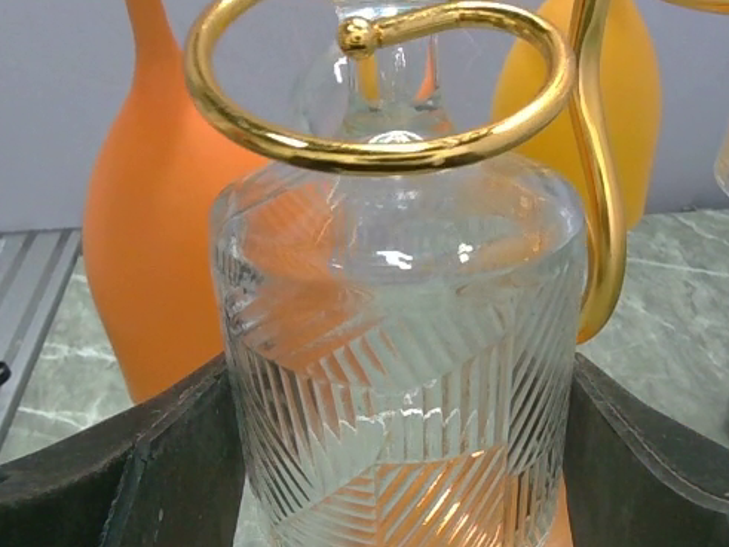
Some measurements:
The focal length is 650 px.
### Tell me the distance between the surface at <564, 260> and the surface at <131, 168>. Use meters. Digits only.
0.131

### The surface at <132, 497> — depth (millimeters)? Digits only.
90

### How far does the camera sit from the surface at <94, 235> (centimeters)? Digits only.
19.9

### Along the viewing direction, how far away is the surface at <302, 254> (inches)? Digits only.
3.7

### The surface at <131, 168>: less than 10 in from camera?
yes

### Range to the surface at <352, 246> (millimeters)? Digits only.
93

